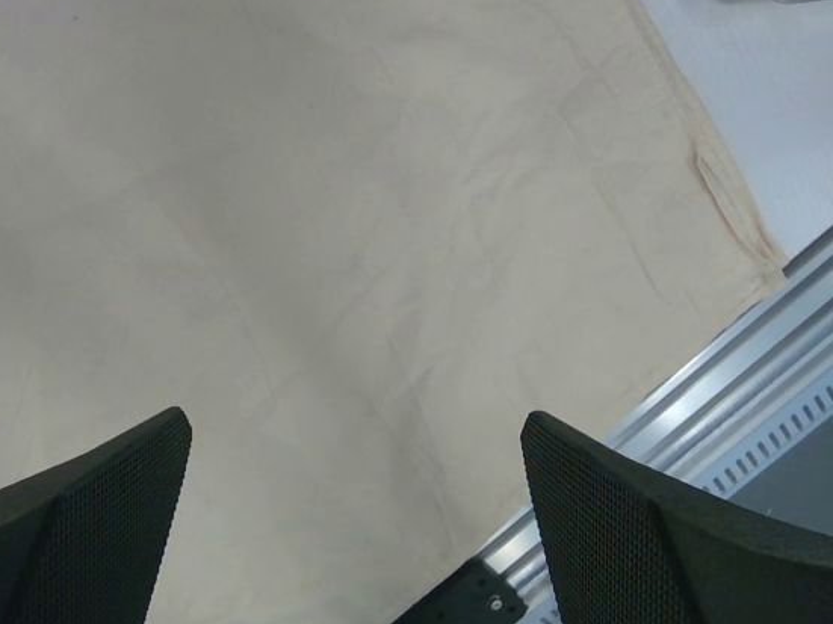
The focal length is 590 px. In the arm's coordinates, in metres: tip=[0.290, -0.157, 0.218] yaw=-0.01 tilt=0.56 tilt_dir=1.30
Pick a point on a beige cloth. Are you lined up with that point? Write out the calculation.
Beige cloth: pixel (360, 218)
Where the gripper would land: (302, 267)
Error right in the image ≈ 0.034 m
Error up in the image ≈ 0.027 m
Image right, in the arm's axes = (cos(yaw), sin(yaw)) = (cos(-0.01), sin(-0.01)) = (1.000, -0.010)
Image up, in the arm's axes = (-sin(yaw), cos(yaw)) = (0.010, 1.000)
Move = error right × image right + error up × image up = 0.034 × (1.000, -0.010) + 0.027 × (0.010, 1.000) = (0.034, 0.027) m
New position = tip + move = (0.290, -0.157) + (0.034, 0.027) = (0.324, -0.130) m
Length of the move = √(0.034² + 0.027²) = 0.043 m
Lined up (within 0.02 m)? 0.043 ≥ 0.02, so no
